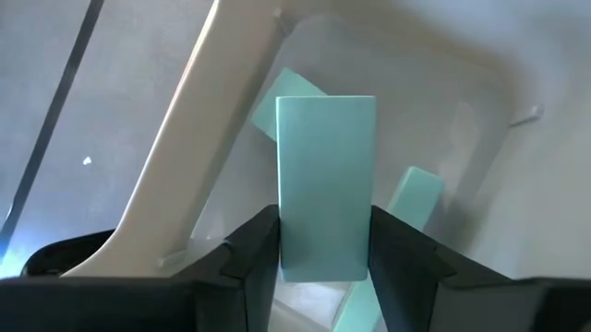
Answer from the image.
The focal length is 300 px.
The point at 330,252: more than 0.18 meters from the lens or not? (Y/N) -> N
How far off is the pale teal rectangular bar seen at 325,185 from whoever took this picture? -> 0.094 meters
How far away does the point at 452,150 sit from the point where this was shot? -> 0.137 meters
